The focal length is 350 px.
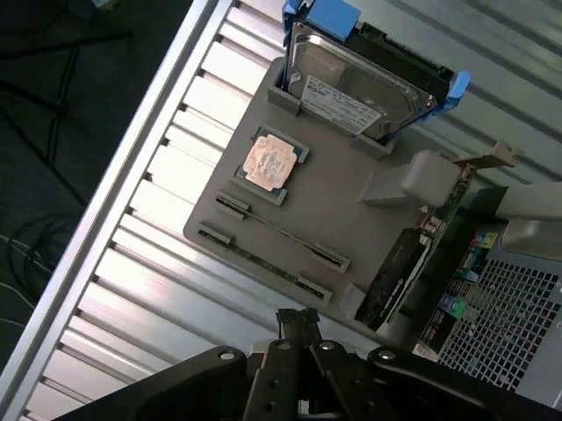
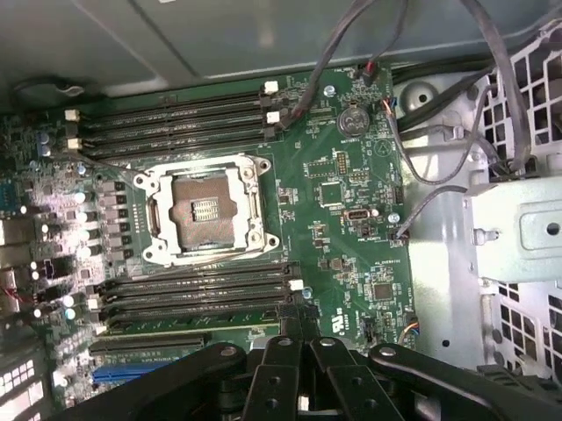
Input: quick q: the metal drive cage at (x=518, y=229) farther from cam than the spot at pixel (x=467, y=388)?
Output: yes
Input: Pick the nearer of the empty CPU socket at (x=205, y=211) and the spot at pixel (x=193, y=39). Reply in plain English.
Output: Of the empty CPU socket at (x=205, y=211) and the spot at pixel (x=193, y=39), the one in front from the camera's view is the spot at pixel (x=193, y=39).
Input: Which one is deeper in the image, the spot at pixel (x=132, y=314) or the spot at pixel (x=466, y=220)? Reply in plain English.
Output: When the spot at pixel (x=466, y=220) and the spot at pixel (x=132, y=314) are compared by camera distance, the farther is the spot at pixel (x=132, y=314).
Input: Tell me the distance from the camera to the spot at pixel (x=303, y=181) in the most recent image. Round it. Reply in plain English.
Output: Along the camera's viewing axis, the spot at pixel (x=303, y=181) in the most recent image is 0.25 meters out.
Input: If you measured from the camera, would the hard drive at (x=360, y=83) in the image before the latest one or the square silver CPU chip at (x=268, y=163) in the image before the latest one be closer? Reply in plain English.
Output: Of the hard drive at (x=360, y=83) in the image before the latest one and the square silver CPU chip at (x=268, y=163) in the image before the latest one, the one in front from the camera's view is the hard drive.
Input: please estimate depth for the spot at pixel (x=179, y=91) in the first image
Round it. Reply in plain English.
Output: The estimated depth of the spot at pixel (x=179, y=91) in the first image from the camera is 0.35 meters.
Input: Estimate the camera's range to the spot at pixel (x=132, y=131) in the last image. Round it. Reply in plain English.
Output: The spot at pixel (x=132, y=131) in the last image appears at a camera distance of 0.26 meters.
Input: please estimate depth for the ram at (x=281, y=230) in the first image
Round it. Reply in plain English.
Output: The estimated depth of the ram at (x=281, y=230) in the first image from the camera is 0.33 meters.
